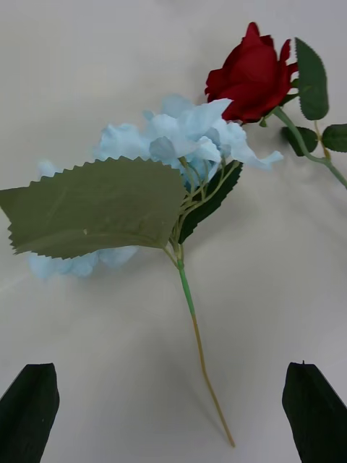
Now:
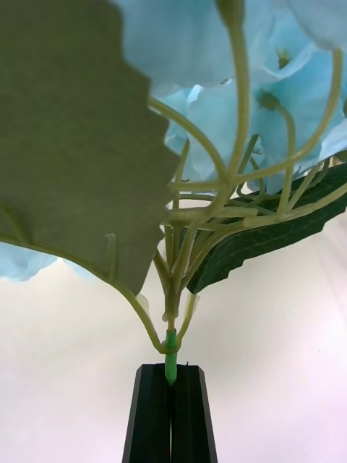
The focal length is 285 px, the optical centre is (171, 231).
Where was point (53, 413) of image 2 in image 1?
out of view
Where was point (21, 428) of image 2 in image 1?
out of view
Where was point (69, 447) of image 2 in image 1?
out of view
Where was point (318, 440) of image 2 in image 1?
out of view
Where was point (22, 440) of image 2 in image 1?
out of view
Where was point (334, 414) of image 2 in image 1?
out of view
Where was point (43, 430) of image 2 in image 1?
out of view
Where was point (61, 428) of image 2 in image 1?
out of view
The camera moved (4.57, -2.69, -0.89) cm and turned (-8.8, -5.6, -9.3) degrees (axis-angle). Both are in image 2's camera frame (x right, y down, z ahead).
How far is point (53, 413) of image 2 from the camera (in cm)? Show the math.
In image 1: out of view, so can't triangulate
Estimated depth: about 24.9 cm
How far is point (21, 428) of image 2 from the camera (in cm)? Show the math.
In image 1: out of view, so can't triangulate
Estimated depth: about 24.3 cm
